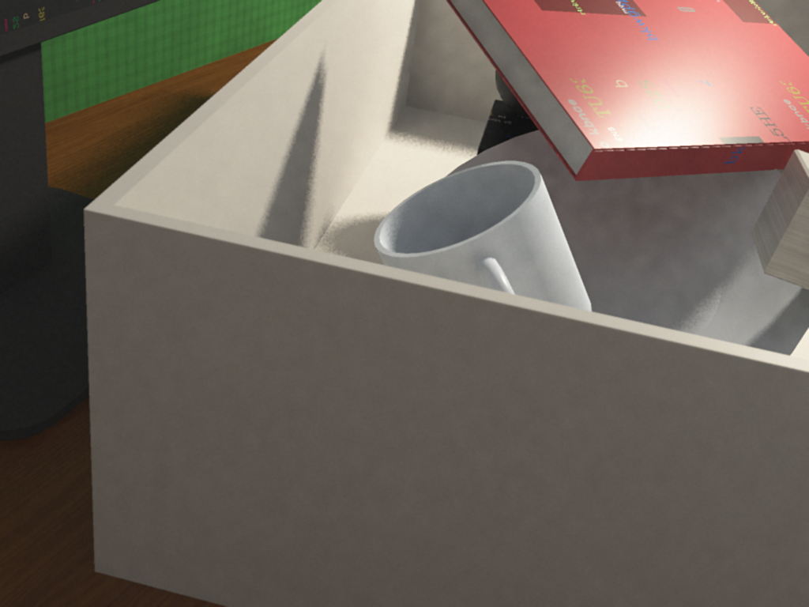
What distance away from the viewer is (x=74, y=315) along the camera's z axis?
57.7cm

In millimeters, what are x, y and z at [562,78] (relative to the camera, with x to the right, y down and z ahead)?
(84, -120, 559)

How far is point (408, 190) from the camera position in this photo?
2.587ft

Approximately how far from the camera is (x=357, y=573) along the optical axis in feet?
1.332

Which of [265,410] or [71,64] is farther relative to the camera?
[71,64]

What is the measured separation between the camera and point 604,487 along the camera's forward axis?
1.184ft

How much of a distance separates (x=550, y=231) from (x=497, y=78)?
0.254m

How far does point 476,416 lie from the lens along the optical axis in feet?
1.172

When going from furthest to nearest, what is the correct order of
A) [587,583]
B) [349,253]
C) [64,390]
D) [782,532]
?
[349,253]
[64,390]
[587,583]
[782,532]

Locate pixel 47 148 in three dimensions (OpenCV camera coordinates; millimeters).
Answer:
(-265, -115, 774)

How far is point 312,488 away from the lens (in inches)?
15.32

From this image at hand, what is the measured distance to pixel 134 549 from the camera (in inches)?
16.77

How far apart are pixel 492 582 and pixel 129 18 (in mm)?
627

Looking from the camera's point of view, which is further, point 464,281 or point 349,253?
point 349,253

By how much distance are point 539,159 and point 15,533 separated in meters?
0.399

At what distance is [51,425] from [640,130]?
336 mm

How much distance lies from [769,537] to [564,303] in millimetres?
168

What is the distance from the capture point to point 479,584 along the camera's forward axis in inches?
15.56

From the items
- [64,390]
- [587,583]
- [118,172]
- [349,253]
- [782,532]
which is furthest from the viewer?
[118,172]

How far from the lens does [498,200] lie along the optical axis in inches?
21.32

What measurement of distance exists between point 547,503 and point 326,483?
0.267ft

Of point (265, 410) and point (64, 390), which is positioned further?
point (64, 390)

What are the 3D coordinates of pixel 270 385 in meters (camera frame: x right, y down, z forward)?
(-0.047, 0.029, 0.370)
